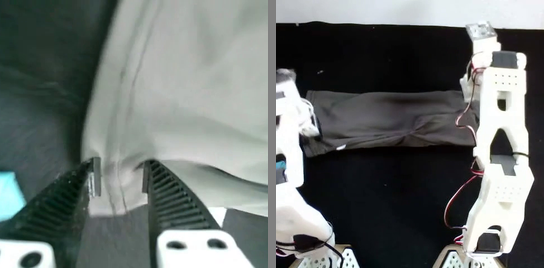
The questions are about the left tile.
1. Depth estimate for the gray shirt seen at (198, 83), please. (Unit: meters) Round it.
That's 0.13 meters.
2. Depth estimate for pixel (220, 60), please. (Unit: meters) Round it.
That's 0.13 meters.
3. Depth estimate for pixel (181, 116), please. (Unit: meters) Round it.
That's 0.14 meters.
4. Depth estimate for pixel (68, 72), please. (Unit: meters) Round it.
That's 0.13 meters.
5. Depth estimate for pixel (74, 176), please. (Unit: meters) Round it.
That's 0.11 meters.
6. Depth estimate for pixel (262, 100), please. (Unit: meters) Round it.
That's 0.14 meters.
